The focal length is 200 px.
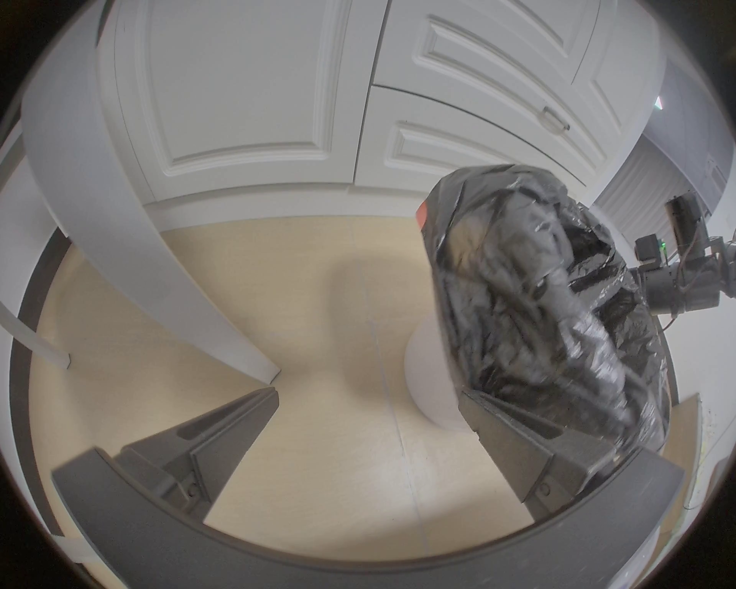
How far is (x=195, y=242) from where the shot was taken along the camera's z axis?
1.048ft

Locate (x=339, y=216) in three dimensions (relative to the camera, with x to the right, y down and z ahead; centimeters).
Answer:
(-6.3, -17.4, 42.2)

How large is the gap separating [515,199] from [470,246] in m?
0.032

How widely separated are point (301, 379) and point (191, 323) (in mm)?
185

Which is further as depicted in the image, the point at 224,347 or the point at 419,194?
the point at 419,194

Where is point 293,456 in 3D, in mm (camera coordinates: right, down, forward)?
(-89, 193, 188)

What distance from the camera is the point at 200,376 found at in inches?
8.18

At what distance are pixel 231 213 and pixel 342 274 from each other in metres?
0.273

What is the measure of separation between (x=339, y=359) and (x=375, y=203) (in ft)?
1.074

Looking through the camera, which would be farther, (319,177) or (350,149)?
(319,177)

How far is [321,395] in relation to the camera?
23.5 centimetres

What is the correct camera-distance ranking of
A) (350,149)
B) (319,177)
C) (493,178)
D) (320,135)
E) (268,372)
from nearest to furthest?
(493,178) → (268,372) → (320,135) → (350,149) → (319,177)

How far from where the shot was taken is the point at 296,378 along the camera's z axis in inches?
9.42

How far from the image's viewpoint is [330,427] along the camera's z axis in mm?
215

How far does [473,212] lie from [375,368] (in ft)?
0.759

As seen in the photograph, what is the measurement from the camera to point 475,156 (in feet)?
1.077

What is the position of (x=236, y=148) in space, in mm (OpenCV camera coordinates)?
(-213, -237, 239)

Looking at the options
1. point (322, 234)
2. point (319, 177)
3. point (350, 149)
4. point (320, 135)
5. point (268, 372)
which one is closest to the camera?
point (268, 372)

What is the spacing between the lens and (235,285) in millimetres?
291

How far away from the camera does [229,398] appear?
0.205 m

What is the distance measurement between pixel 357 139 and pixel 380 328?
0.312 m

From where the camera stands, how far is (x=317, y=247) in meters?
0.364

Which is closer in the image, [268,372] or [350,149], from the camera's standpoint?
[268,372]
